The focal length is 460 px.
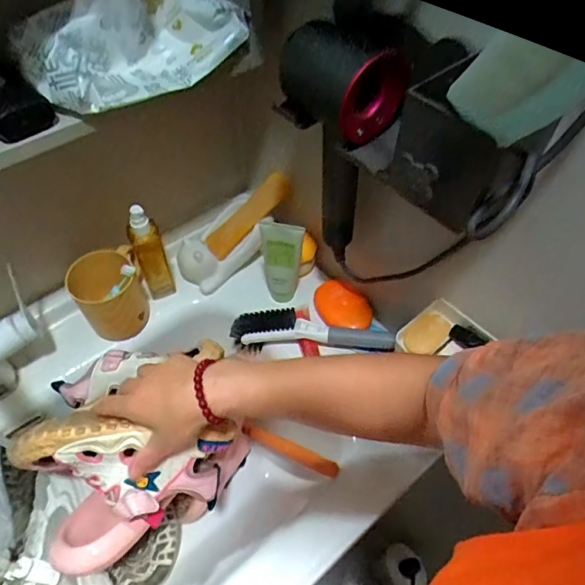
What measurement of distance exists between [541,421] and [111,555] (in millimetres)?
441

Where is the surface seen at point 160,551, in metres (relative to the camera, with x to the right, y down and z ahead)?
(-0.164, 0.321, 0.573)

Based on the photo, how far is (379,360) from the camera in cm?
41.7

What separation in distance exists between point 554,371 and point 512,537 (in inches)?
3.65

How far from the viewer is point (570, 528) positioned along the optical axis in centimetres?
21.0

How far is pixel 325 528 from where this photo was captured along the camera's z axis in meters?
0.511

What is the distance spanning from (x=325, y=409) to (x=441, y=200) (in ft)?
0.653

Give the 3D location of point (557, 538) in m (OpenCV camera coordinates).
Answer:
(0.123, 0.114, 0.214)

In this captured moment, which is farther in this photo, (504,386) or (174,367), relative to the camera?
(174,367)

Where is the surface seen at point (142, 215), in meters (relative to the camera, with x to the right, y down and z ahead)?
(-0.184, -0.094, 0.567)

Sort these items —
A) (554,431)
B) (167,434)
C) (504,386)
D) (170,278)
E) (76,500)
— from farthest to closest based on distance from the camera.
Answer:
1. (170,278)
2. (76,500)
3. (167,434)
4. (504,386)
5. (554,431)

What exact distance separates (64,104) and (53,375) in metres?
0.378

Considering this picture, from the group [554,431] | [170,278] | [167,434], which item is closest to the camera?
[554,431]

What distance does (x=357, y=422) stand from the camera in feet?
1.329

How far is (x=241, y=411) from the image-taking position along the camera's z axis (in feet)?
1.341

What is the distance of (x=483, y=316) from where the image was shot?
0.495 m

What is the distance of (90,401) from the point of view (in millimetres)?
567

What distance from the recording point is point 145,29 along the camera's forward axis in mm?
450

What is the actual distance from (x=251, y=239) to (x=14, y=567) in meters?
0.455

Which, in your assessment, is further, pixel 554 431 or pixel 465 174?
pixel 465 174

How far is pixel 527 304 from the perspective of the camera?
46.4 cm

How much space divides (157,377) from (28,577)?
0.828ft
